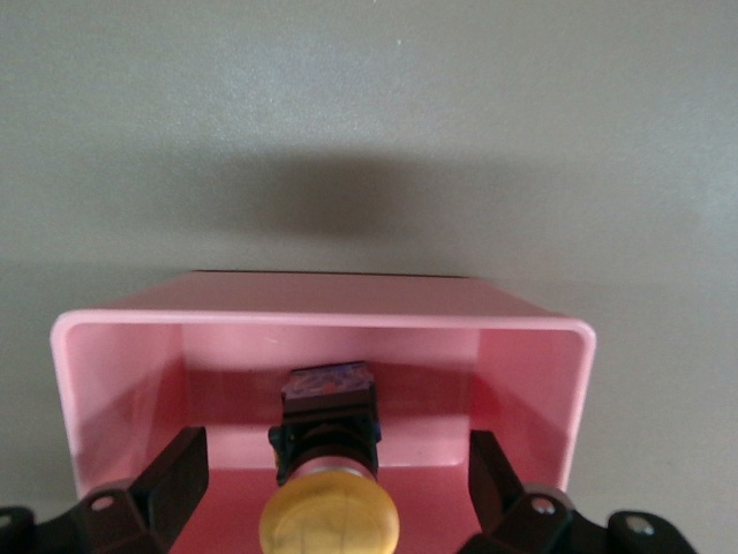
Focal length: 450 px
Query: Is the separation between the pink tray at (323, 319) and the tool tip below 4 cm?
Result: No
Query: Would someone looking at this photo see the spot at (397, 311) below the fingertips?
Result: No
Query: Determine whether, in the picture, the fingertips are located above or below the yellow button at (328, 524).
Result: Above
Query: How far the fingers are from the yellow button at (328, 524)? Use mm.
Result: 47
